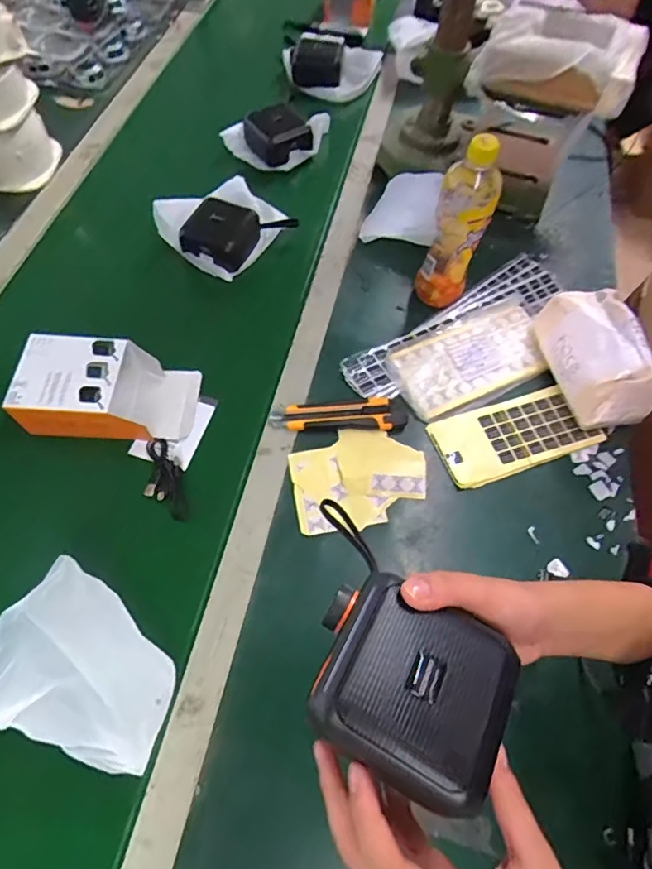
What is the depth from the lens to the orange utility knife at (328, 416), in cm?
59.8
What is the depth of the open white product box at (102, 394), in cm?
57.3
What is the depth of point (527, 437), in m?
0.601
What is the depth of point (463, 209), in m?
0.585
